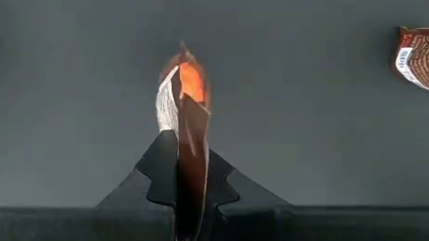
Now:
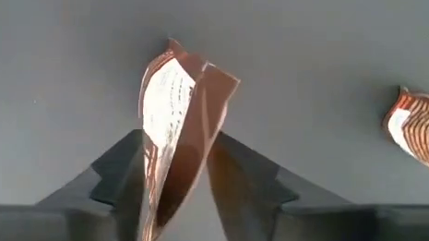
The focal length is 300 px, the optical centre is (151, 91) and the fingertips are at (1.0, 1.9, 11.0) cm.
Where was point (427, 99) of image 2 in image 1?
[424, 31]
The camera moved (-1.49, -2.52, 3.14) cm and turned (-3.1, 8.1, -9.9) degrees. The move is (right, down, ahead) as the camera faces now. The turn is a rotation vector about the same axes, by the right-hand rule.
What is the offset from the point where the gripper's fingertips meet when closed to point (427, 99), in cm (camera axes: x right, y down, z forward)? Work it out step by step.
In image 1: (424, 31)
Lens distortion: small
With the camera's turn undone = (424, 31) rotated by (3.1, -8.1, 9.9) degrees = (363, 61)
Parallax in x = 363 − 427 = -64 px
Pixels from centre = 363 − 151 = 212 px
Depth = (focal length × move right − pixels from centre × move ahead) / parallax = (300 × (-1.49) − 212 × 3.14) / (-64) = (-447 − 665.68) / (-64) = -1112.68 / (-64) = 17.4 cm
Right of the camera ≈ 16.2 cm
Down from the camera ≈ 0.4 cm
Offset = (right, down, depth) − fingertips = (16.2, 0.4, 17.4) − (1.0, 1.9, 11.0) = (15.2, -1.5, 6.4) cm
Would closing now pinch that exact spot? no
